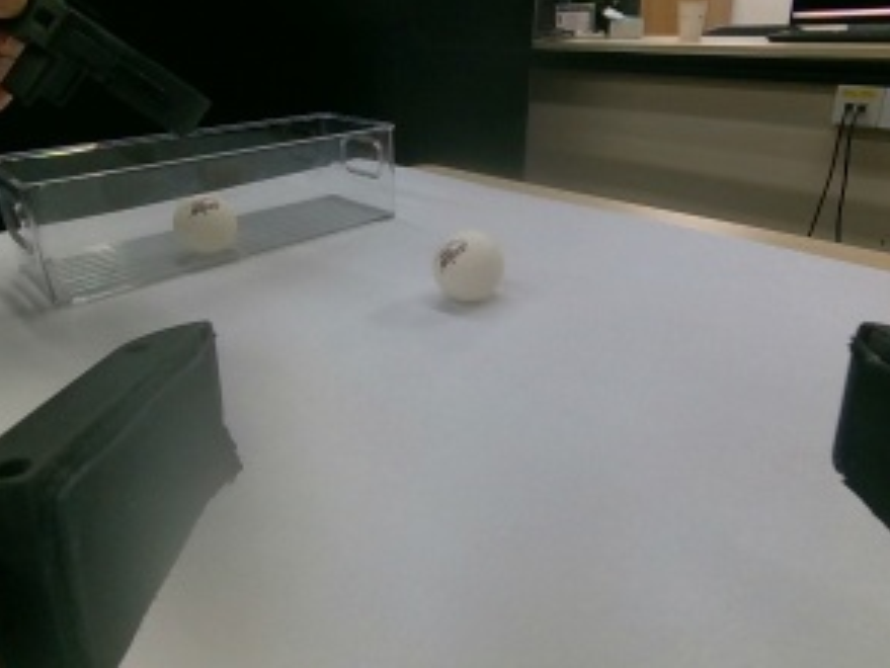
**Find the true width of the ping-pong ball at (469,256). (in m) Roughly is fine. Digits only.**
0.04

